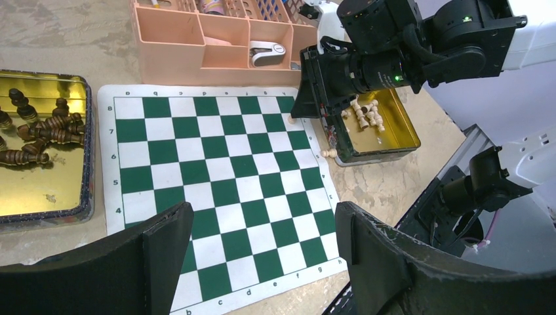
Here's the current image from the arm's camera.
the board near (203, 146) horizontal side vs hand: left
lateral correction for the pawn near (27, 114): 30 centimetres to the left
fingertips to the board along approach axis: 22 centimetres
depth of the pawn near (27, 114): 34 centimetres
